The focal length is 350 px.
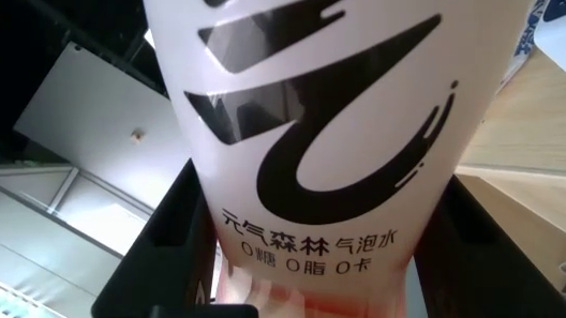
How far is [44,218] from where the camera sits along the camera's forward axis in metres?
2.881

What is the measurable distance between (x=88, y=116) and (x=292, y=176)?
15.093 feet

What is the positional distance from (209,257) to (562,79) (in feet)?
1.118

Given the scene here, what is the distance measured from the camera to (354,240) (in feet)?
0.247

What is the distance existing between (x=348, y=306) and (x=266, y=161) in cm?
5.1

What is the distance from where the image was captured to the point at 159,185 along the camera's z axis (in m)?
4.047

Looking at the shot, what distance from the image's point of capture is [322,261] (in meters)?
0.079

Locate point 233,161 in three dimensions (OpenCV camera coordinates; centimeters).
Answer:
(-1.0, 0.0, 6.7)

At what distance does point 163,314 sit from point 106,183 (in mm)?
4480

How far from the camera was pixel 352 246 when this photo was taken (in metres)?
0.076

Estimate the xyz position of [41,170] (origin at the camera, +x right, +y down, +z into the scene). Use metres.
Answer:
(-2.449, 0.119, 3.545)

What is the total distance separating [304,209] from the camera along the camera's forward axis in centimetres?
7.0

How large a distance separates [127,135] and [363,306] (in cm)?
438.4

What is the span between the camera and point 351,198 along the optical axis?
0.068 metres

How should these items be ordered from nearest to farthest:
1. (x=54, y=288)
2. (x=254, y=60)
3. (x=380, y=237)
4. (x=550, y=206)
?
(x=254, y=60) → (x=380, y=237) → (x=550, y=206) → (x=54, y=288)

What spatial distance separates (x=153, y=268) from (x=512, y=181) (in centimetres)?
34.6

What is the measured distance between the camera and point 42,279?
283.7 cm

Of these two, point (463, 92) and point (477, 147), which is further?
point (477, 147)

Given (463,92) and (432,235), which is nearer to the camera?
(463,92)

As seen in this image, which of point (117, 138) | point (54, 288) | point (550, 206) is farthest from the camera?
point (117, 138)

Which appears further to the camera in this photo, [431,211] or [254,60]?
[431,211]

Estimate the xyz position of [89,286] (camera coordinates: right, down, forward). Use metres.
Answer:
(-1.590, 1.050, 2.887)

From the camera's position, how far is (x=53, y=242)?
9.488 ft
